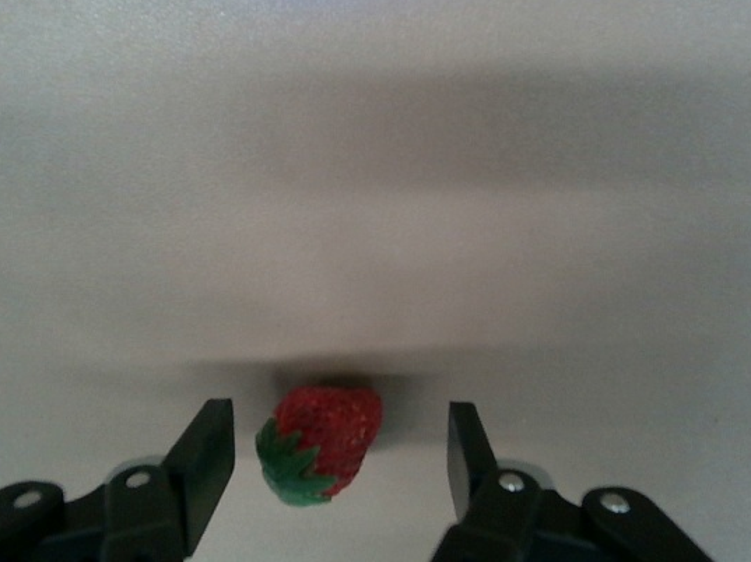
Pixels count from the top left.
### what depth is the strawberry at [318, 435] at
14.9 centimeters

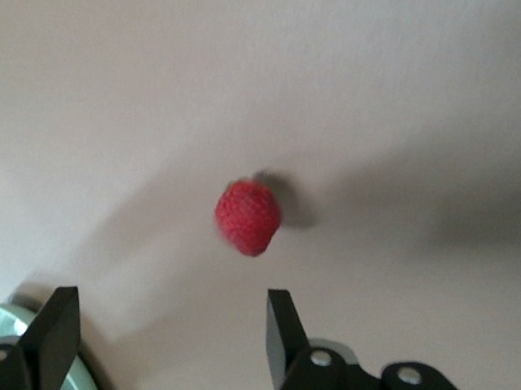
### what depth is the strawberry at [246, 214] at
22.0 centimeters

